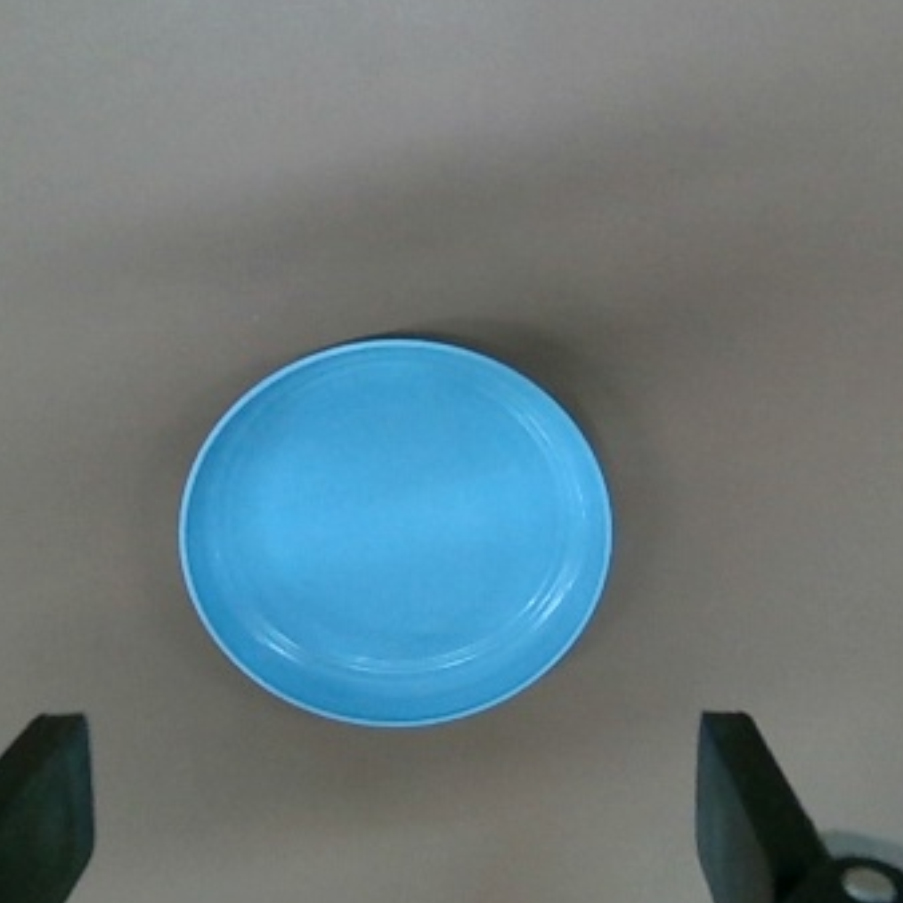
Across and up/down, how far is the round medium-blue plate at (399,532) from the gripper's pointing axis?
Left by 2.0cm; down by 5.5cm.

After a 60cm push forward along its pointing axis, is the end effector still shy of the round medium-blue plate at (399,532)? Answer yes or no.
No.

